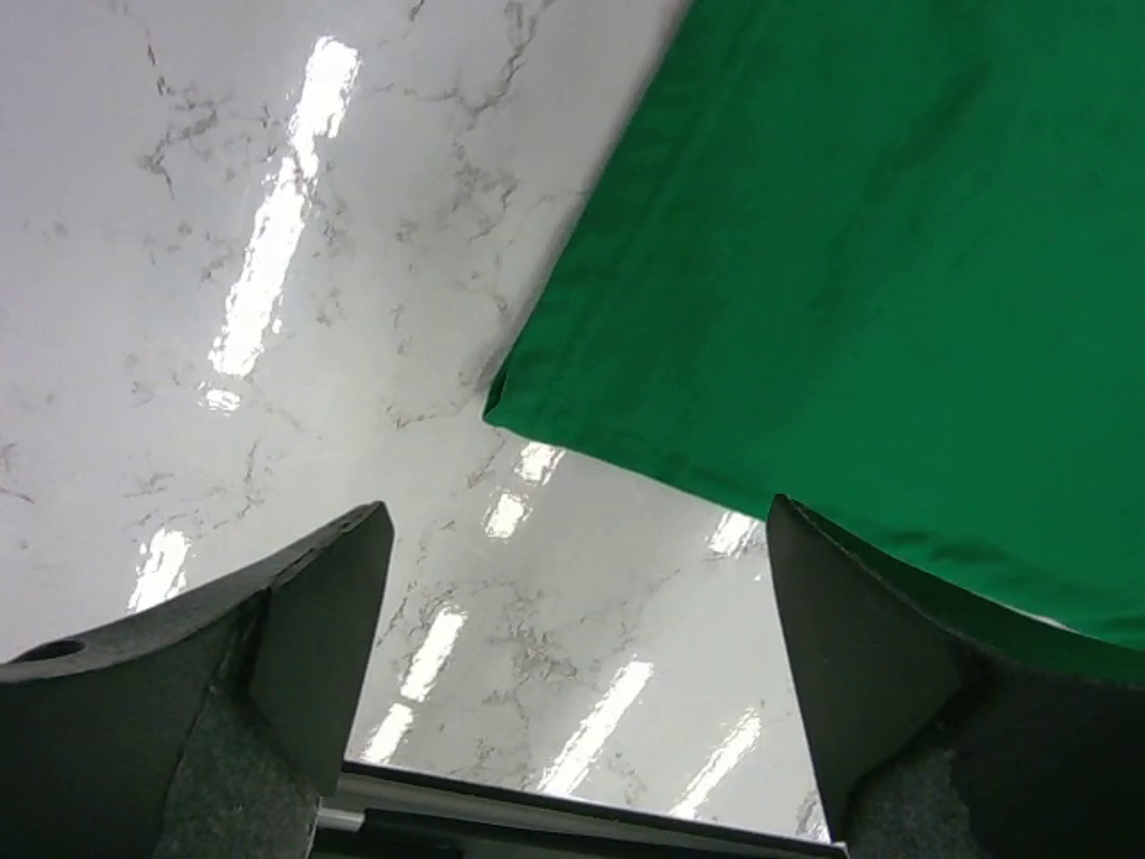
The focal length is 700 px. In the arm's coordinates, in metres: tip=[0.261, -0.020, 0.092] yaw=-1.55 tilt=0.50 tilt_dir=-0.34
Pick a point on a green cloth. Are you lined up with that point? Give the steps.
Green cloth: pixel (848, 281)
Going straight down, the gripper lands at: (530, 393)
Error right in the image ~ 0.103 m
Error up in the image ~ 0.031 m
Image right, in the arm's axes = (cos(yaw), sin(yaw)) = (cos(-1.55), sin(-1.55)) = (0.021, -1.000)
Image up, in the arm's axes = (-sin(yaw), cos(yaw)) = (1.000, 0.021)
Move = error right * image right + error up * image up = 0.103 * (0.021, -1.000) + 0.031 * (1.000, 0.021) = (0.033, -0.102) m
Goal = tip + move = (0.261, -0.020) + (0.033, -0.102) = (0.294, -0.122) m
Length of the move = sqrt(0.033**2 + (-0.102)**2) = 0.107 m
Lined up (within 0.02 m)? 0.107 >= 0.02, so no
